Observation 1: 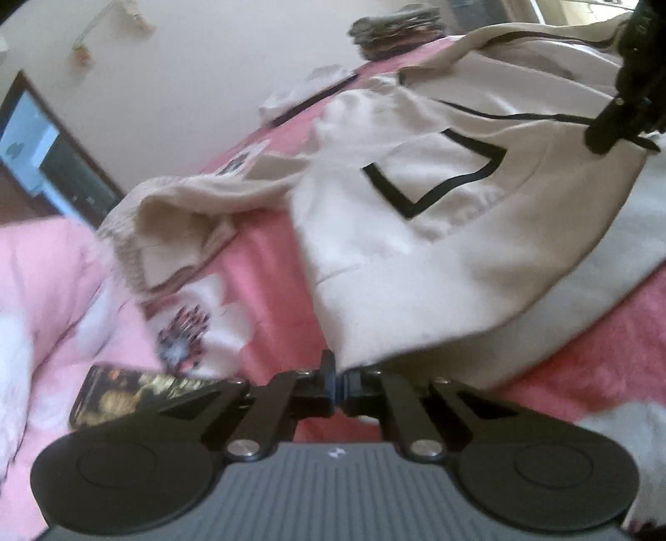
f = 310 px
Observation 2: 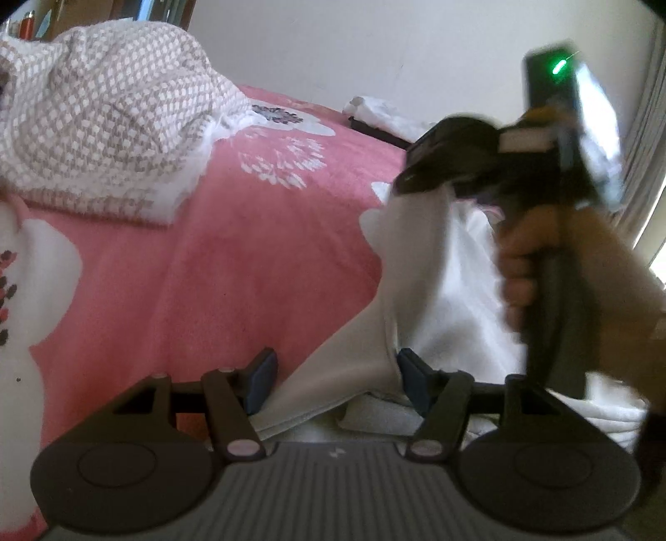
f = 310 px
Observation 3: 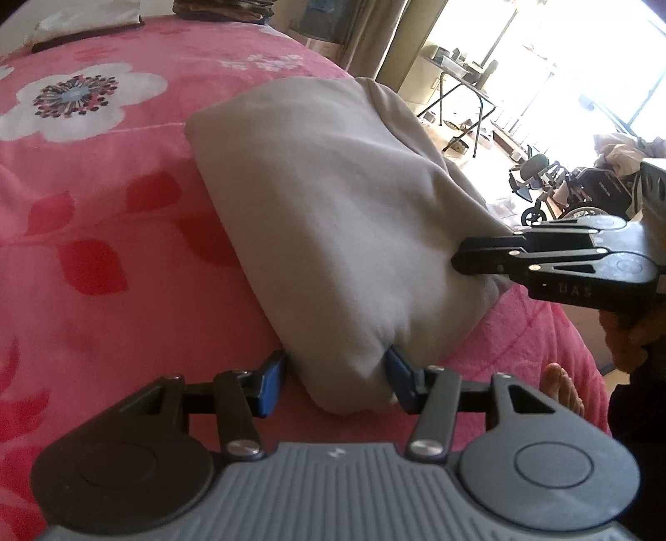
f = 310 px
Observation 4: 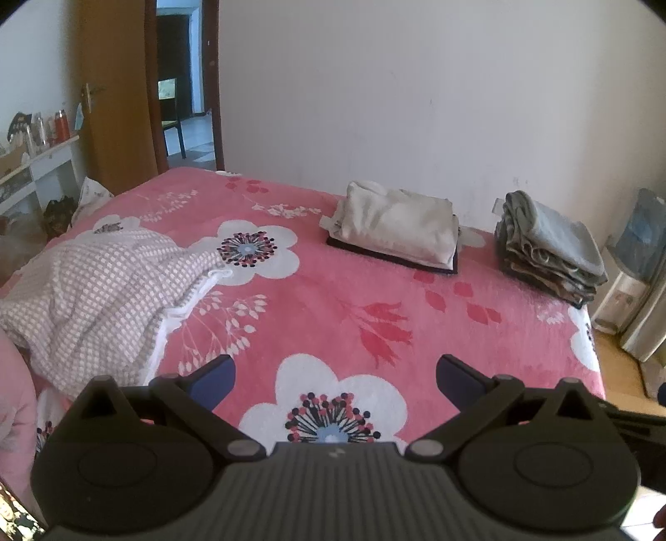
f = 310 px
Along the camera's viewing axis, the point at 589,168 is 103 centimeters out.
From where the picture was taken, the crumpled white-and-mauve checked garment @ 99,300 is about 39 centimeters away.
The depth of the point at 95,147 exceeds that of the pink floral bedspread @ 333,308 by 76 centimeters.
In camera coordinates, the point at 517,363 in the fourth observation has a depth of 46 centimeters.
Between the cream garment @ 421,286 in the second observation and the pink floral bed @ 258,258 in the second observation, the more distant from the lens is the pink floral bed.
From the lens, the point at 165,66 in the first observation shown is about 123 centimeters away.
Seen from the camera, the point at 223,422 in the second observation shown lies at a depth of 7 centimeters.
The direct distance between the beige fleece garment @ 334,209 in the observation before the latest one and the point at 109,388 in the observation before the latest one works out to 16 centimeters.
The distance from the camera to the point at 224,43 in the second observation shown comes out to 125 centimeters.
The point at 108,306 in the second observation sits 13 centimeters from the camera.
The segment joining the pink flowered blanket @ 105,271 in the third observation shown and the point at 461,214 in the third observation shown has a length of 25 centimeters.
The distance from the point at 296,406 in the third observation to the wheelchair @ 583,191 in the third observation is 178 centimeters.
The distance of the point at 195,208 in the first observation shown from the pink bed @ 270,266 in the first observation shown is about 18 centimeters.
